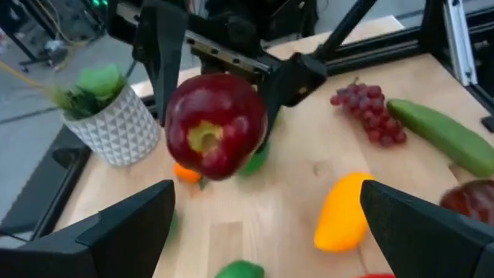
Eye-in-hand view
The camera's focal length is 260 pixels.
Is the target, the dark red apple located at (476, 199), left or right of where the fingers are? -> right
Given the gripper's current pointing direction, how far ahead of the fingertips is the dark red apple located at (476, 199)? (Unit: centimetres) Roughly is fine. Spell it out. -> twelve centimetres
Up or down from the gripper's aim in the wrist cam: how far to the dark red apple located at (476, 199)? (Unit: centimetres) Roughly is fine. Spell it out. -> seven centimetres down
